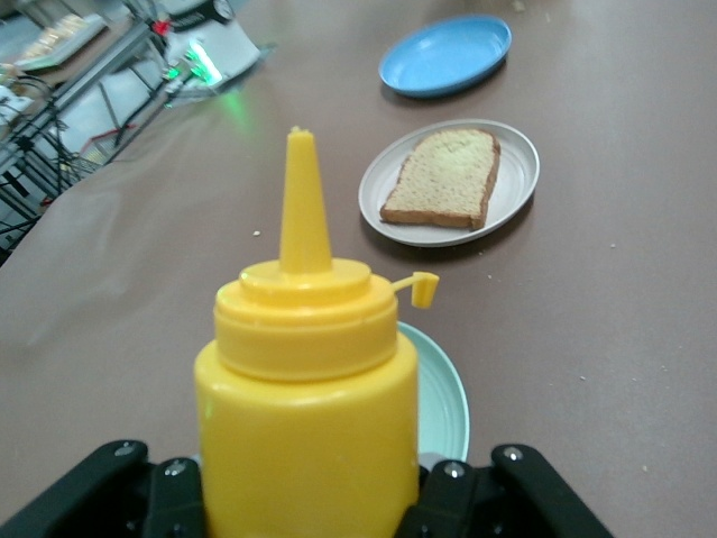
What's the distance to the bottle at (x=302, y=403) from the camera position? ~81mm
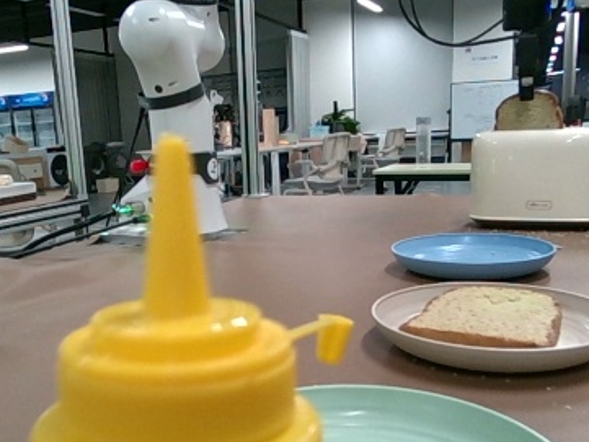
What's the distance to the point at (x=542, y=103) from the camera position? ~1129mm
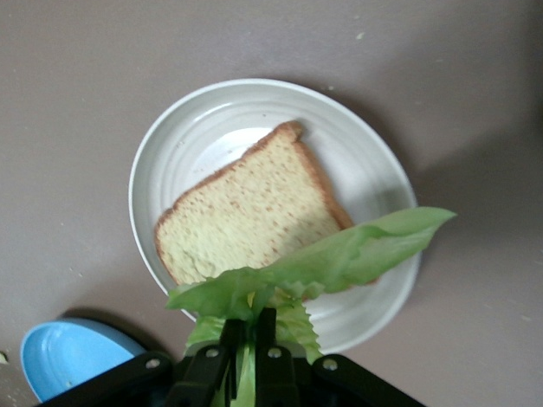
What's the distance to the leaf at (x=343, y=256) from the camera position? ~146mm
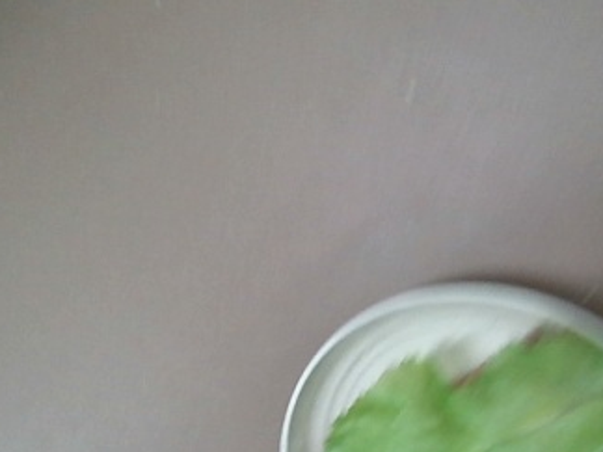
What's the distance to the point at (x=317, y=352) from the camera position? ~357mm
